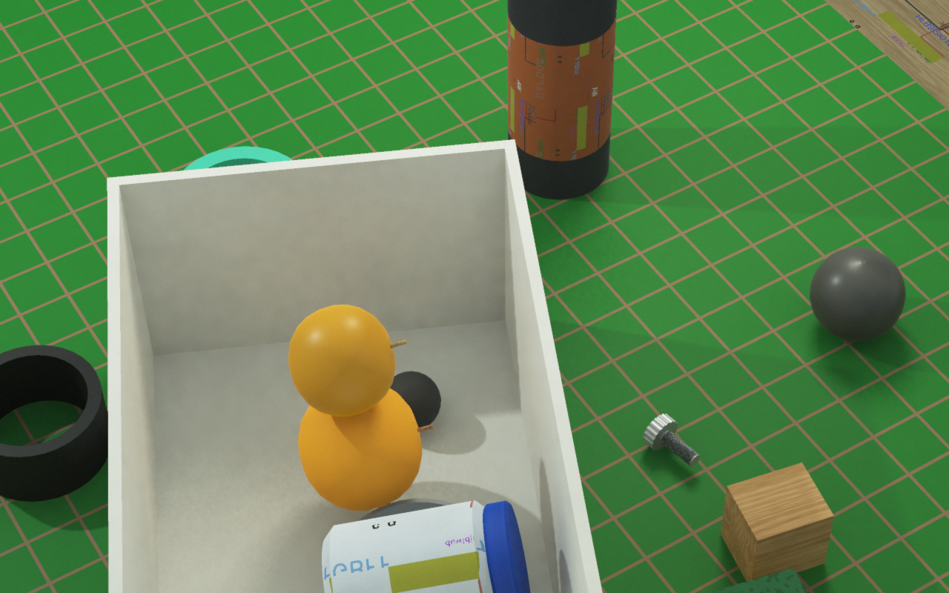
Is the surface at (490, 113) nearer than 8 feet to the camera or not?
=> Yes.
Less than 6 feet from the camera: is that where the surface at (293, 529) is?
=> Yes.
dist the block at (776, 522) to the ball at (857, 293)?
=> 0.6 feet.
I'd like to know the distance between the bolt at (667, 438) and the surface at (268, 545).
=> 0.9 feet.
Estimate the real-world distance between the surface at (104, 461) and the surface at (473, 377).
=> 0.8 feet.
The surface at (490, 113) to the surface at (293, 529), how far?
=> 1.3 feet.
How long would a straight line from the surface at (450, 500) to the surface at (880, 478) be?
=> 0.9 feet.
